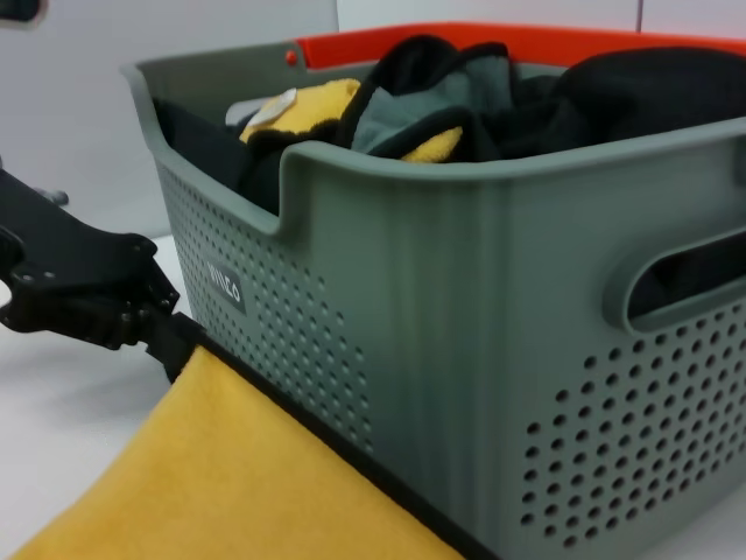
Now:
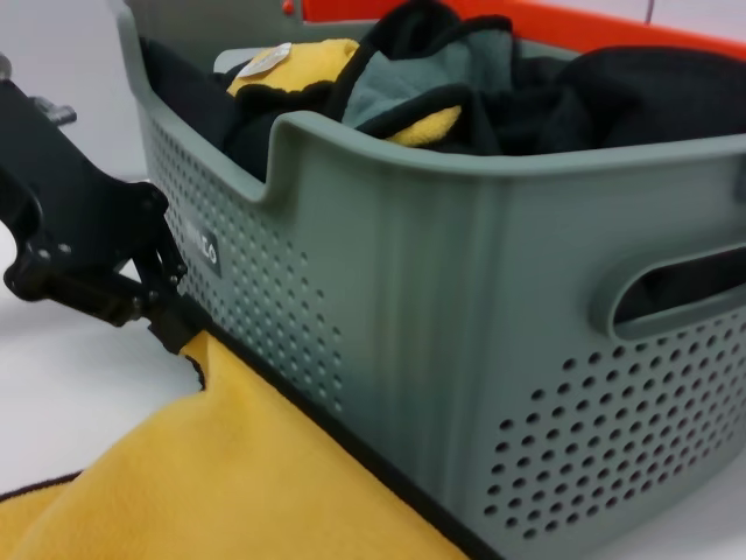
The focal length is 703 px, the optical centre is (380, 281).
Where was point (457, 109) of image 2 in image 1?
[458, 129]
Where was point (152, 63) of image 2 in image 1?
[165, 120]
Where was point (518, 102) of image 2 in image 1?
[517, 118]
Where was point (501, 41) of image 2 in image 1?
[498, 66]
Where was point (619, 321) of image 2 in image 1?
[636, 314]
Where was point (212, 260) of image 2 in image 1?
[236, 299]
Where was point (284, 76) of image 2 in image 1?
[292, 119]
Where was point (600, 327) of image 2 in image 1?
[616, 320]
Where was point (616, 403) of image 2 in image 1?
[641, 399]
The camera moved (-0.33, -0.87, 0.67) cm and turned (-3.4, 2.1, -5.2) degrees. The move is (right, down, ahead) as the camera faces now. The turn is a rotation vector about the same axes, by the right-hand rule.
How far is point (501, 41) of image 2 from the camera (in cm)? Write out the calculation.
In image 1: (498, 66)
Lens distortion: small
Without the rotation = (498, 66) rotated by (3.4, -2.1, 5.2) degrees = (495, 32)
Shift in y = 32 − 41 = -9 px, too small to triangulate
Depth by eye ≈ 45.4 cm
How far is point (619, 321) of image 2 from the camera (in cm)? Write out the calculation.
In image 1: (636, 314)
Lens distortion: small
Without the rotation = (636, 314) rotated by (3.4, -2.1, 5.2) degrees = (605, 294)
Shift in y = 294 − 321 = -27 px
Pixels from centre = 294 − 281 = 13 px
Depth = (focal length × move down − pixels from centre × move ahead) / shift = (703 × (-0.87) − 13 × 0.67) / (-27) = (-611.61 − 8.71) / (-27) = -620.32 / (-27) = 23.0 cm
